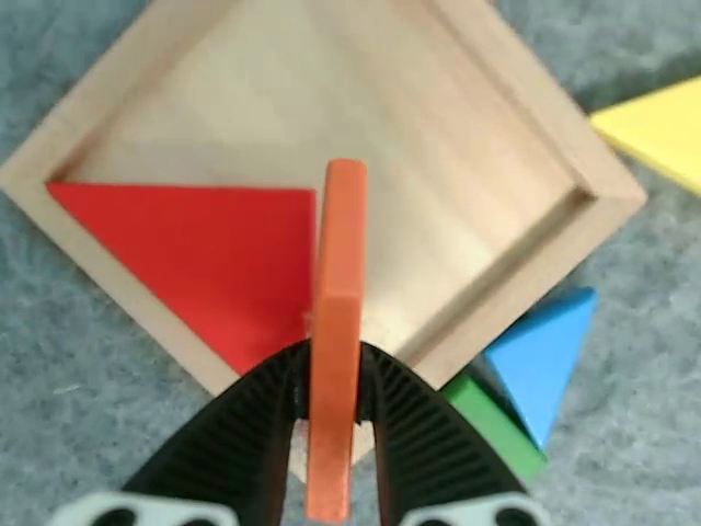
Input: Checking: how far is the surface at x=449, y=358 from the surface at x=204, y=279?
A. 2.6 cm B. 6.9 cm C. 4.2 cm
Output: B
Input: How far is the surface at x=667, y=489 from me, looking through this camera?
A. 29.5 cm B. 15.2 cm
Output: B
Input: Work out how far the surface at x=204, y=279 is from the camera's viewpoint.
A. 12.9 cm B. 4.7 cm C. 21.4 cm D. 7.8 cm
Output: A
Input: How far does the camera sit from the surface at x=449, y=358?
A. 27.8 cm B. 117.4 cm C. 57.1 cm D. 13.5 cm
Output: D
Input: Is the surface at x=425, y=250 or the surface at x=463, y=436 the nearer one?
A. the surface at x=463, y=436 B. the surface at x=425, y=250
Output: A
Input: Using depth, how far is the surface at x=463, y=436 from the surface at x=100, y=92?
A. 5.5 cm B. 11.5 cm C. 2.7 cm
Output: B
